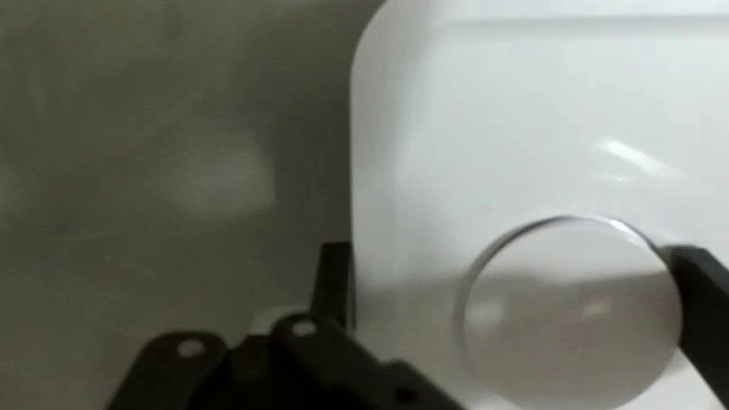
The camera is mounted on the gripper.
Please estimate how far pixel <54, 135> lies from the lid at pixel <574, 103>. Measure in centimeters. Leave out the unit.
14.7
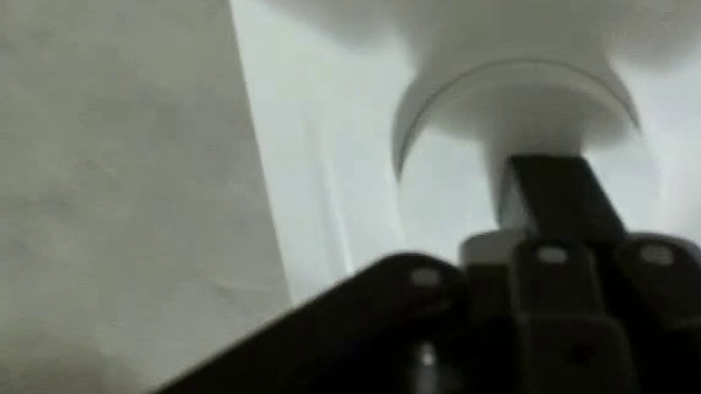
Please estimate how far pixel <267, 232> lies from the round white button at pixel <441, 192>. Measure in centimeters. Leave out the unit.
21.2
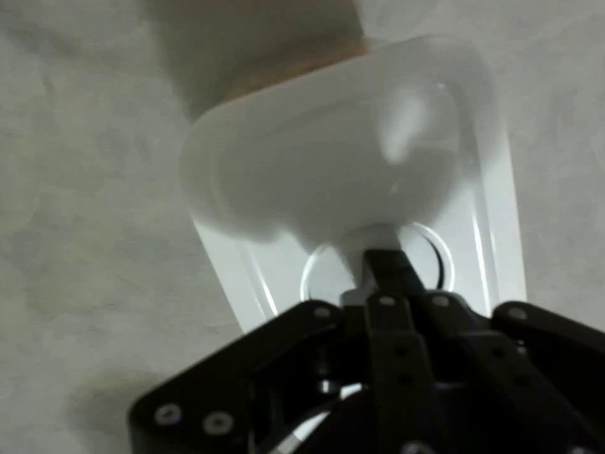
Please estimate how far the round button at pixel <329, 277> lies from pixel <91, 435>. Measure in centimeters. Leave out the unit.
35.4
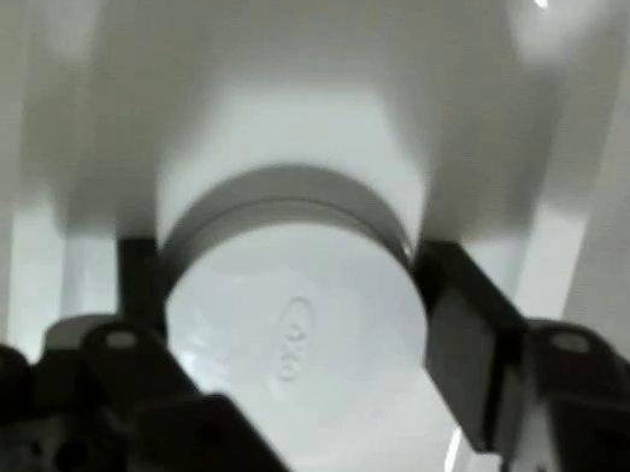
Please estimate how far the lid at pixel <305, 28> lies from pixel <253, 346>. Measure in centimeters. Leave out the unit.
5.8
